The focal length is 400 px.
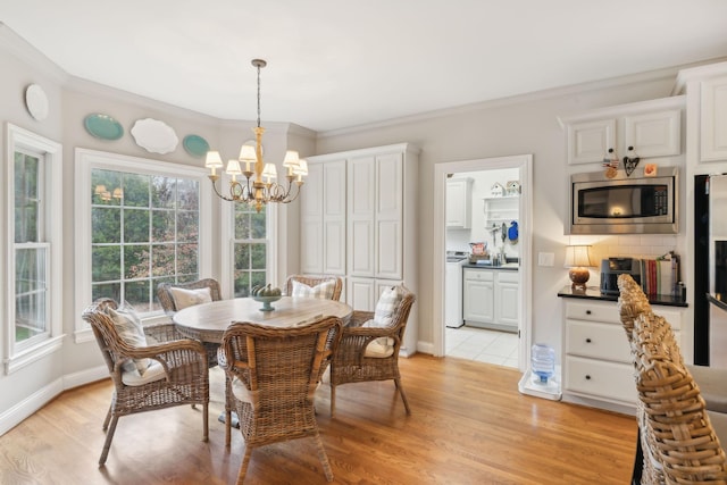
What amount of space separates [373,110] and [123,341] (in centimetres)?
318

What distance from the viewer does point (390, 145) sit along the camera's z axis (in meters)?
4.25

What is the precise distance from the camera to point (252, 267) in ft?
15.7

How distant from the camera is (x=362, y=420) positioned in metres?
2.85

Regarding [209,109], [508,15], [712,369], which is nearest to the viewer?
[712,369]

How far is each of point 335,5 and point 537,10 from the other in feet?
3.94

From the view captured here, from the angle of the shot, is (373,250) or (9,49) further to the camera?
(373,250)

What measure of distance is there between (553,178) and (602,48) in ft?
3.81

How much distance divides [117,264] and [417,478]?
331 centimetres

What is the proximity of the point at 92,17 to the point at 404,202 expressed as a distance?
2.92 m

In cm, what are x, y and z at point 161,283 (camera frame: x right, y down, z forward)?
(-202, 41, 398)

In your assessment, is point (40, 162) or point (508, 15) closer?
point (508, 15)

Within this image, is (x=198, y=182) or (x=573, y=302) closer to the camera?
(x=573, y=302)

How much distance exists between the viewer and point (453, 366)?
4051mm

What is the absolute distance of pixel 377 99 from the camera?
392cm

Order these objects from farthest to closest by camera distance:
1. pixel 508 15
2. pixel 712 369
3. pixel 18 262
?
pixel 18 262 → pixel 508 15 → pixel 712 369

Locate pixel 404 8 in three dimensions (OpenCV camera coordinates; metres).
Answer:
(0.25, -1.38, 2.35)

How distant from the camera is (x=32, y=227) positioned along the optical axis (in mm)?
3143

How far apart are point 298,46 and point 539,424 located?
3172 mm

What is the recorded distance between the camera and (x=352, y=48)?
9.36 ft

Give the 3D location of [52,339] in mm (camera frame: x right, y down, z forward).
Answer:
(-2541, 790, 3250)

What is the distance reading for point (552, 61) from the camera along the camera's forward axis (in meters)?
3.07

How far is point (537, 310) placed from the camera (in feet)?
12.3
